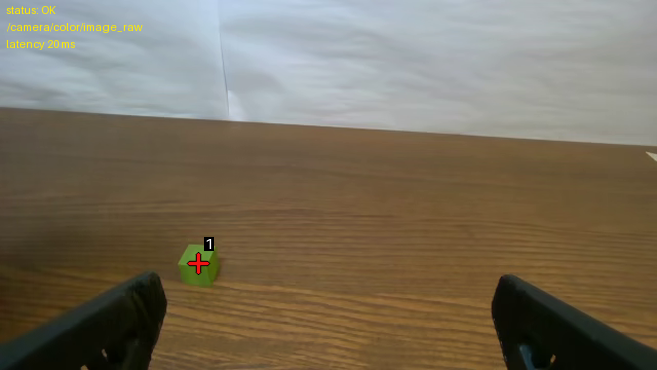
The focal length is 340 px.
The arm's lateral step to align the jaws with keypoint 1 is 12 centimetres left.
